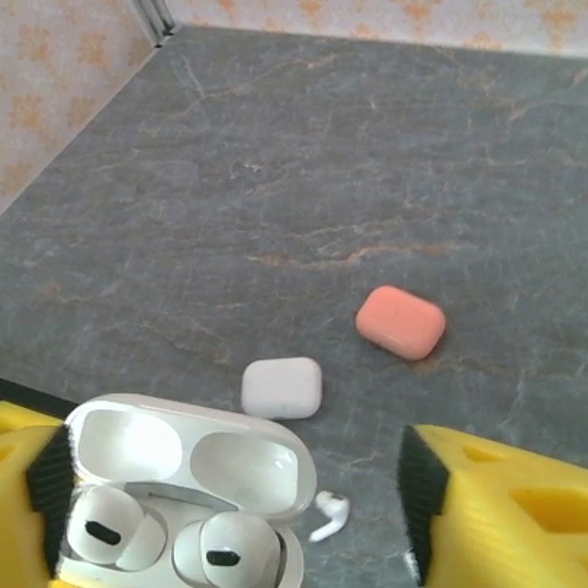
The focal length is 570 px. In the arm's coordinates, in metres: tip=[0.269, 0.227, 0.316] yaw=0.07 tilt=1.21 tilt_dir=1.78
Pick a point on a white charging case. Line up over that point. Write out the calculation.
White charging case: pixel (190, 460)
Spot straight below the gripper: (308, 526)
Offset right in the image: about -0.022 m
Offset up in the image: about 0.013 m
Image right, in the arm's axes = (cos(yaw), sin(yaw)) = (cos(0.07), sin(0.07)) = (0.998, 0.070)
Image up, in the arm's axes = (-sin(yaw), cos(yaw)) = (-0.070, 0.998)
Move = offset right * image right + offset up * image up = -0.022 * (0.998, 0.070) + 0.013 * (-0.070, 0.998) = (-0.023, 0.011) m
Goal = tip + move = (0.269, 0.227) + (-0.023, 0.011) = (0.246, 0.238) m
Distance to move = sqrt((-0.023)^2 + 0.011^2) = 0.025 m
Already lined up (within 0.02 m)? 0.025 >= 0.02, so no
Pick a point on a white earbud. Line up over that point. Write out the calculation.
White earbud: pixel (333, 504)
Spot straight below the gripper: (308, 526)
Offset right in the image: about -0.040 m (as if seen from straight overhead; perspective puts the point's pixel right of the landing spot)
Offset up in the image: about 0.076 m
Image right, in the arm's axes = (cos(yaw), sin(yaw)) = (cos(0.07), sin(0.07)) = (0.998, 0.070)
Image up, in the arm's axes = (-sin(yaw), cos(yaw)) = (-0.070, 0.998)
Move = offset right * image right + offset up * image up = -0.040 * (0.998, 0.070) + 0.076 * (-0.070, 0.998) = (-0.045, 0.073) m
Goal = tip + move = (0.269, 0.227) + (-0.045, 0.073) = (0.224, 0.300) m
Distance to move = sqrt((-0.045)^2 + 0.073^2) = 0.086 m
Already lined up (within 0.02 m)? 0.086 >= 0.02, so no
